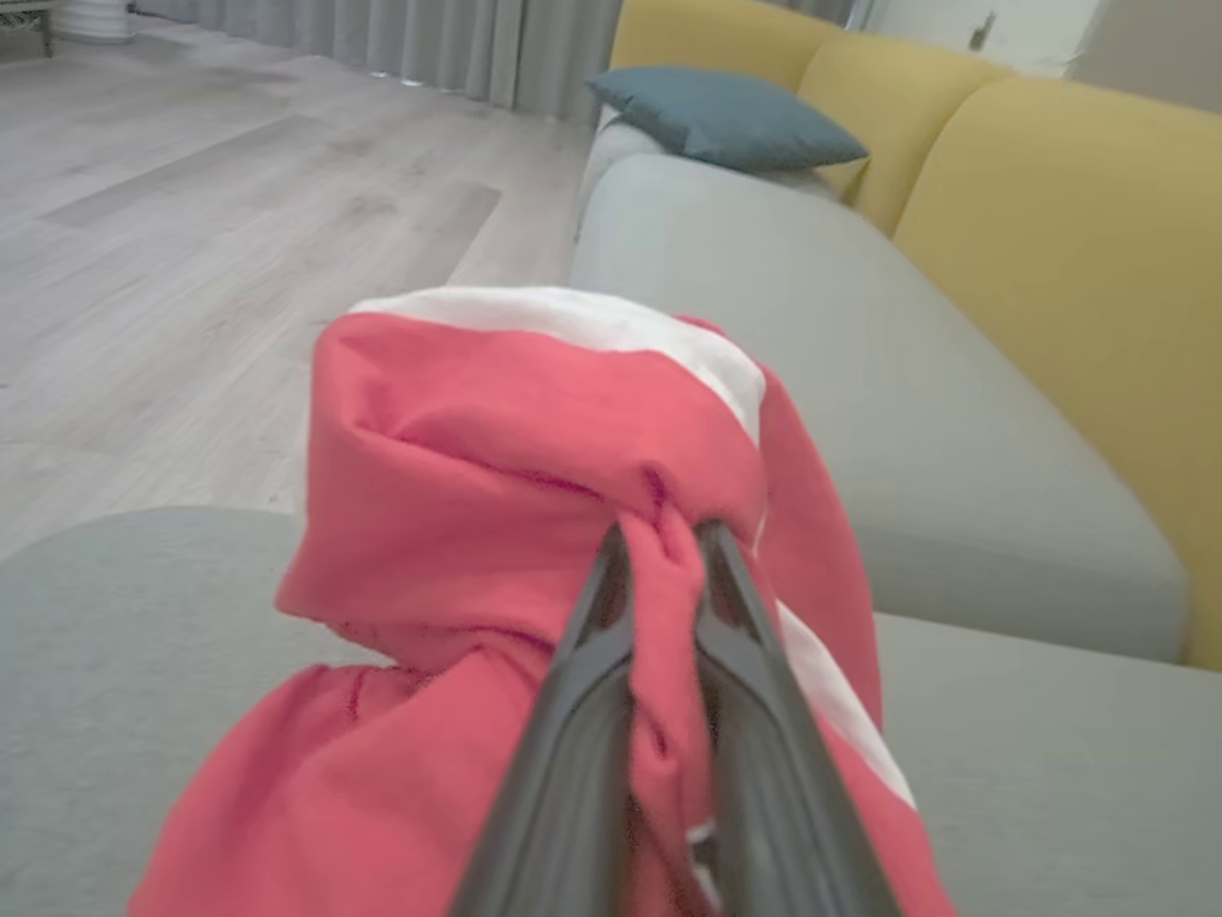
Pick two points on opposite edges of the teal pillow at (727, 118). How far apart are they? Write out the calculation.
Real size ≈ 65.2 cm
Edges: (587, 83), (866, 153)
Size in the image = √((866 − 587)² + (153 − 83)²) = 288 px
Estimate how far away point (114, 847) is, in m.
0.202
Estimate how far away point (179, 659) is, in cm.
26.1
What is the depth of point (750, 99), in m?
1.526
